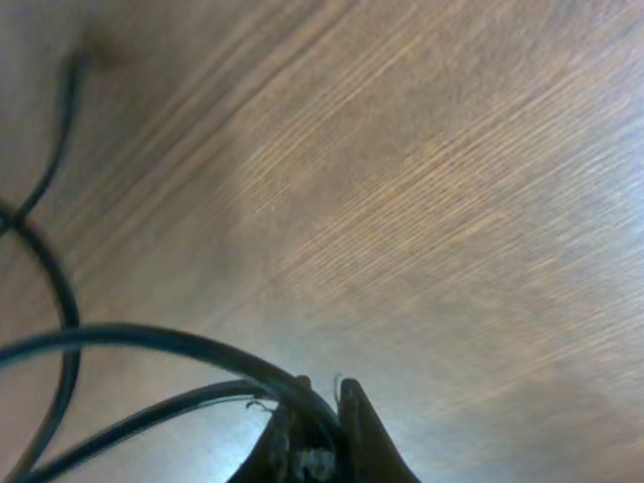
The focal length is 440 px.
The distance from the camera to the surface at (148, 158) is 228 millimeters.
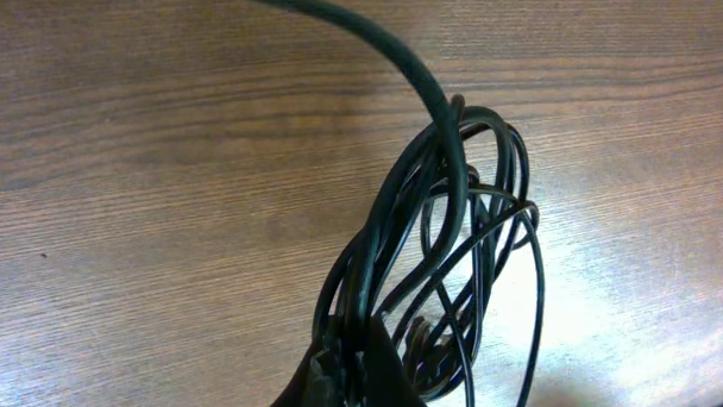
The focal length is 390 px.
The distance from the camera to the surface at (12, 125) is 172 millimeters.
